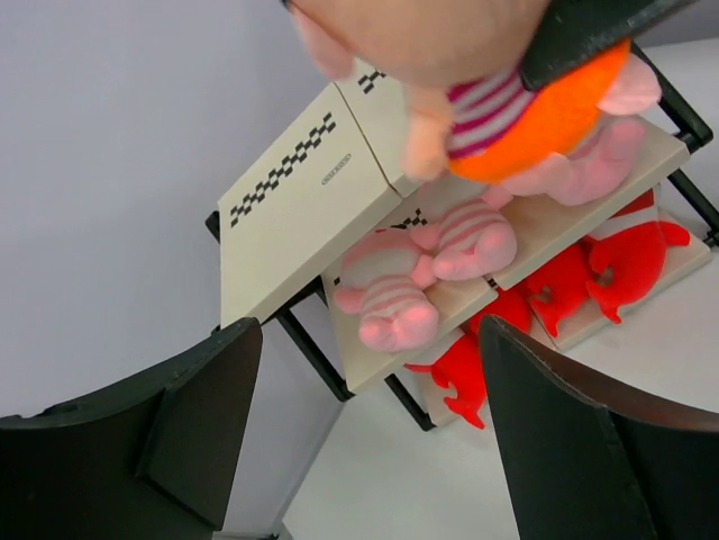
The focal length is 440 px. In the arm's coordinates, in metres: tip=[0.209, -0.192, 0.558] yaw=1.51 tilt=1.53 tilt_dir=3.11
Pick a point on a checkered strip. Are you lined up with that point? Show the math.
Checkered strip: pixel (298, 156)
Spot straight below the gripper: (516, 414)
Offset right in the image ~ -0.193 m
Offset up in the image ~ 0.344 m
Image right, in the arm's axes = (cos(yaw), sin(yaw)) = (cos(1.51), sin(1.51)) = (0.061, 0.998)
Image up, in the arm's axes = (-sin(yaw), cos(yaw)) = (-0.998, 0.061)
Move = offset right * image right + offset up * image up = -0.193 * (0.061, 0.998) + 0.344 * (-0.998, 0.061) = (-0.355, -0.172) m
Target = tip + move = (0.209, -0.192) + (-0.355, -0.172) = (-0.146, -0.364) m
Length of the move = sqrt((-0.355)**2 + (-0.172)**2) = 0.394 m
Lined up (within 0.02 m)? 0.394 >= 0.02, so no
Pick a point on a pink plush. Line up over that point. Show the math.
Pink plush: pixel (385, 275)
Spot straight below the gripper: (516, 414)
Offset right in the image ~ -0.181 m
Offset up in the image ~ 0.247 m
Image right, in the arm's axes = (cos(yaw), sin(yaw)) = (cos(1.51), sin(1.51)) = (0.061, 0.998)
Image up, in the arm's axes = (-sin(yaw), cos(yaw)) = (-0.998, 0.061)
Move = offset right * image right + offset up * image up = -0.181 * (0.061, 0.998) + 0.247 * (-0.998, 0.061) = (-0.258, -0.166) m
Target = tip + move = (0.209, -0.192) + (-0.258, -0.166) = (-0.049, -0.358) m
Length of the move = sqrt((-0.258)**2 + (-0.166)**2) = 0.307 m
Already lined up (within 0.02 m)? 0.307 >= 0.02, so no
